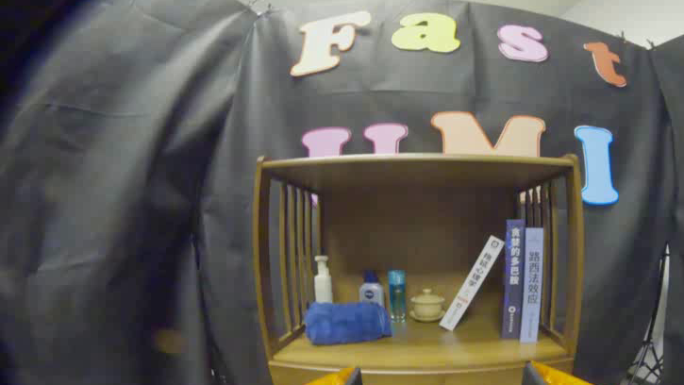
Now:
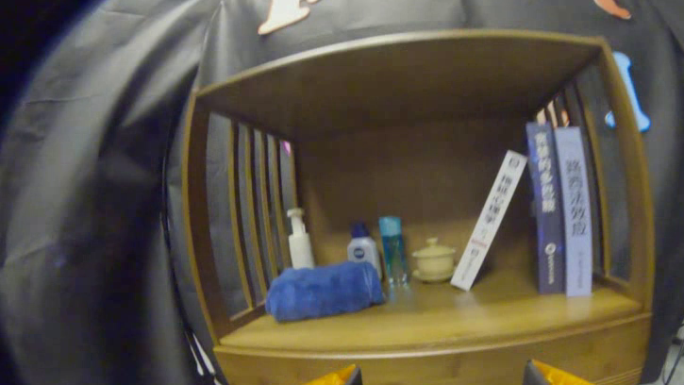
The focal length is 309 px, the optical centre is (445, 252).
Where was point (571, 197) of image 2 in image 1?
[530, 277]
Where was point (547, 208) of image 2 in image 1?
[513, 281]
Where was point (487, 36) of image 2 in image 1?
[481, 159]
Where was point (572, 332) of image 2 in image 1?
[517, 366]
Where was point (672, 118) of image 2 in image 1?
[640, 191]
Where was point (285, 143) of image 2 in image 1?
[314, 196]
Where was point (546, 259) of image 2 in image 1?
[508, 316]
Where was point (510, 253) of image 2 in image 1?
[486, 303]
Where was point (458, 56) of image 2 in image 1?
[466, 166]
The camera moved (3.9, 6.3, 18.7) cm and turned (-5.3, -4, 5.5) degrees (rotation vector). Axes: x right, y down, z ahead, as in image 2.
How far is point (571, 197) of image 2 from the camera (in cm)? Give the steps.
In image 1: (530, 277)
Lens distortion: too large to triangulate
Depth by eye ≈ 36.7 cm
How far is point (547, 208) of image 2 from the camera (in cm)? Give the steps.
In image 1: (513, 281)
Lens distortion: too large to triangulate
Depth by eye ≈ 40.2 cm
